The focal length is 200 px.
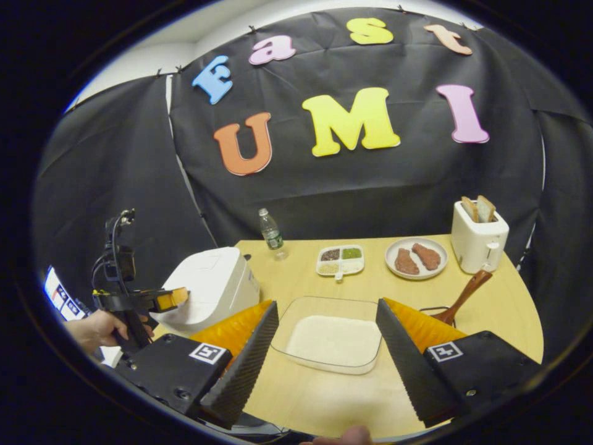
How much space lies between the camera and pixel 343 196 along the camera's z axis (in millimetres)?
804

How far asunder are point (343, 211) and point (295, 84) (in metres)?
0.681

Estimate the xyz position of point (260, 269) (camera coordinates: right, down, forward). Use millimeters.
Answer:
(-144, 203, 746)

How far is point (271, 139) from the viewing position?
2.601ft

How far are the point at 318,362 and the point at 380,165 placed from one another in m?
0.753

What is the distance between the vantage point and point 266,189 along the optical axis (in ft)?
2.959

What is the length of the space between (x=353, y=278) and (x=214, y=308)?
40.9cm

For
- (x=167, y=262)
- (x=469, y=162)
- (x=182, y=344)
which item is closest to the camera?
(x=182, y=344)

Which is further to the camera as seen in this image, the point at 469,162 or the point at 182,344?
the point at 469,162

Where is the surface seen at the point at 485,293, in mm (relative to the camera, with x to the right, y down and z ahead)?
(477, 212, 297)

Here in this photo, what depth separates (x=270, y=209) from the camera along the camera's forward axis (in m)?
0.939

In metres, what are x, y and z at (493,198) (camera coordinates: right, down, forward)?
(0.838, -0.130, 0.524)

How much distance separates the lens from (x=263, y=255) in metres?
0.839

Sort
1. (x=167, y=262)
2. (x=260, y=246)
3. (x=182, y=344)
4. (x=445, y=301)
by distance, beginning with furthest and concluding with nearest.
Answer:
(x=167, y=262) > (x=260, y=246) > (x=445, y=301) > (x=182, y=344)

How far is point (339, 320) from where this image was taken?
405 millimetres

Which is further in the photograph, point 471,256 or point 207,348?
point 471,256

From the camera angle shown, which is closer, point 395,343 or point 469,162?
point 395,343

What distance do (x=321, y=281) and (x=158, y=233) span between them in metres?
1.021

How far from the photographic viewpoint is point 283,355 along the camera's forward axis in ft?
1.169

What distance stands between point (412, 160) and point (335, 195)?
0.364 meters

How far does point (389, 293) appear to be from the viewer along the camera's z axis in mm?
456

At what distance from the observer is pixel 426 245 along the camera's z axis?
0.562 meters

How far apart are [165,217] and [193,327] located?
35.15 inches
